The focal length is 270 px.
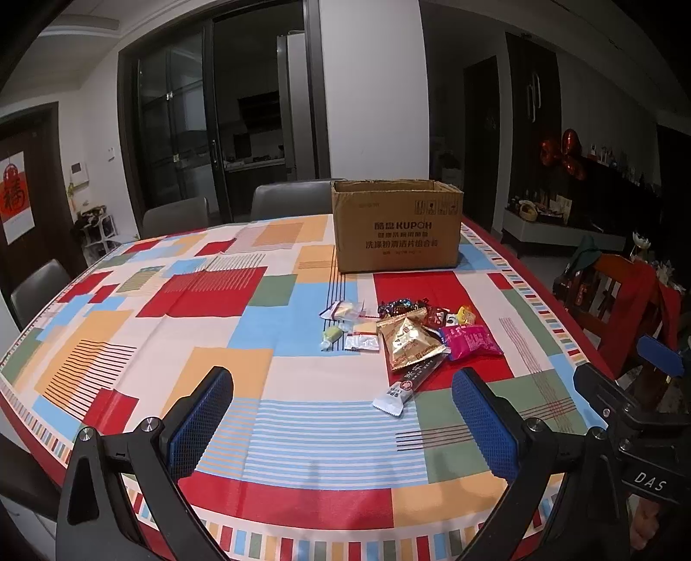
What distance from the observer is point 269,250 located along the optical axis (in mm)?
621

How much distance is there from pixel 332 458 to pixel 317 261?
0.406 metres

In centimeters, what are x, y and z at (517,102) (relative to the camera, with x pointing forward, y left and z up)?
(158.7, -164.0, 179.2)

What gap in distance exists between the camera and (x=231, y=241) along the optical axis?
70.3 cm

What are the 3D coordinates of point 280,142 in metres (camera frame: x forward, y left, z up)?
(3.294, 0.890, 2.169)

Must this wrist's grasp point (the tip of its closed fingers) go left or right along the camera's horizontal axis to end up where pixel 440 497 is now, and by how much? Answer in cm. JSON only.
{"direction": "right", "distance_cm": 8.4}

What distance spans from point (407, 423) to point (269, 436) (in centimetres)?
13.7

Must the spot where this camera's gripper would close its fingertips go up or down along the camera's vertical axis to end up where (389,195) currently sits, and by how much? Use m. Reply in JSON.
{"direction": "up", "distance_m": 0.196}

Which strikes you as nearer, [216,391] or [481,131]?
[216,391]

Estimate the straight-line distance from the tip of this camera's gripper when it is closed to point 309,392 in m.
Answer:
0.169

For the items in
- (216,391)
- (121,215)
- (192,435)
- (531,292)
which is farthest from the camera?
(121,215)

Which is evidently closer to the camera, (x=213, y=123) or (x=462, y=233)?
(x=462, y=233)

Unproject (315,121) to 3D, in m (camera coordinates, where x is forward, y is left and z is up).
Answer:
(1.285, 0.155, 0.987)

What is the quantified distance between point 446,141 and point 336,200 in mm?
3765

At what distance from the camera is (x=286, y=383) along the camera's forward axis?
28.8 centimetres

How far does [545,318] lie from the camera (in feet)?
1.127

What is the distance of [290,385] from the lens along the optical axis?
287 millimetres

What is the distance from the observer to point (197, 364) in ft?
1.026

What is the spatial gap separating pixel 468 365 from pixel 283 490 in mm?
246

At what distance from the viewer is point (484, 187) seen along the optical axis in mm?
2661

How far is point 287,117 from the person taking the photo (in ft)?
4.845

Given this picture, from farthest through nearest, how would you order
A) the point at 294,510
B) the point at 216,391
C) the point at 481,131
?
the point at 481,131 > the point at 294,510 > the point at 216,391

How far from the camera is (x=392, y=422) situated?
23.9 centimetres

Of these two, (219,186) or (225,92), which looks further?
(225,92)

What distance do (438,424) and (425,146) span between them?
5.081 feet

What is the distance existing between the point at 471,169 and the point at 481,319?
3361mm

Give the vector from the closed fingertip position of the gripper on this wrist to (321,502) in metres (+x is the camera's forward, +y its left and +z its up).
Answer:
(0.042, 0.017, -0.142)
